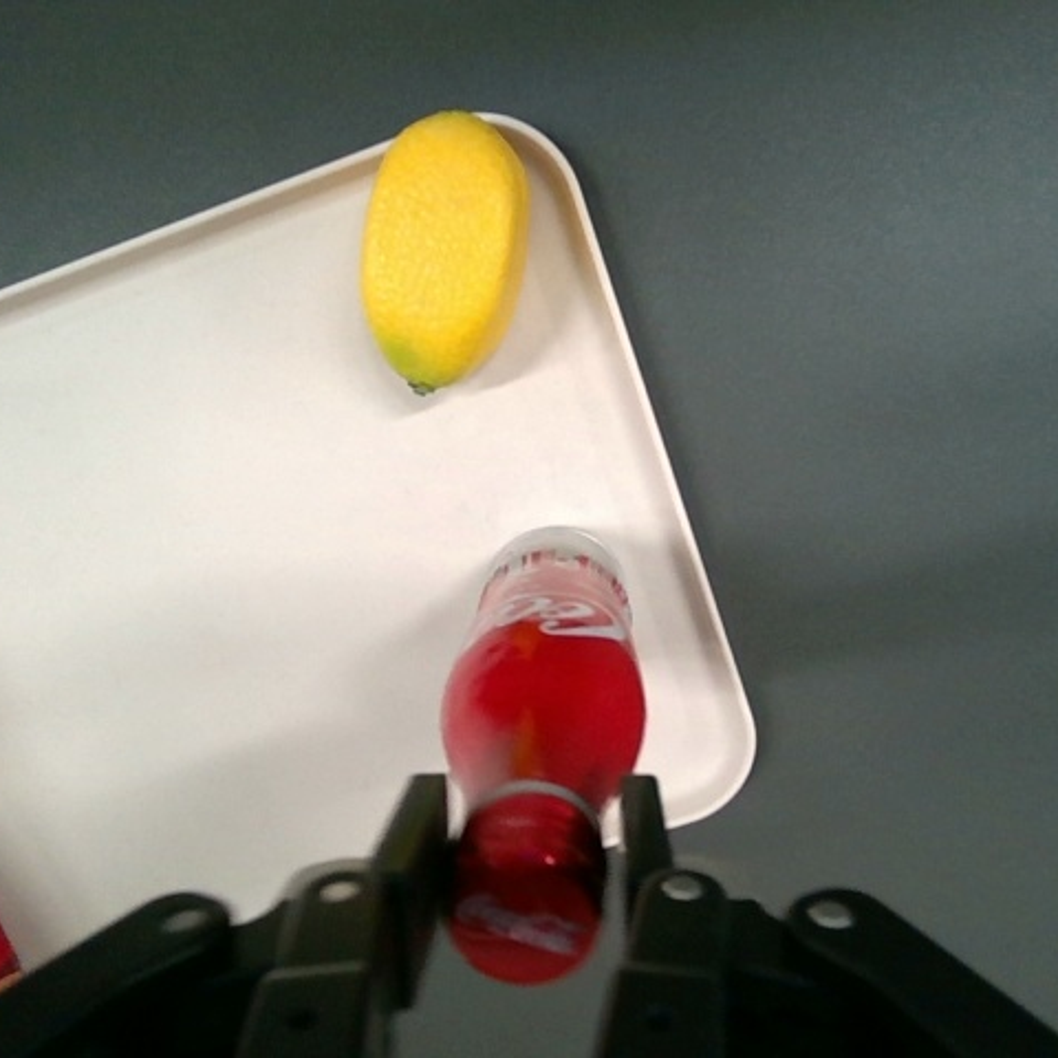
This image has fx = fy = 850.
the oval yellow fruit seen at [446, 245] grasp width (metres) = 0.050
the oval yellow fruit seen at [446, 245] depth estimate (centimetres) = 25.2
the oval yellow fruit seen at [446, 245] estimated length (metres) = 0.084
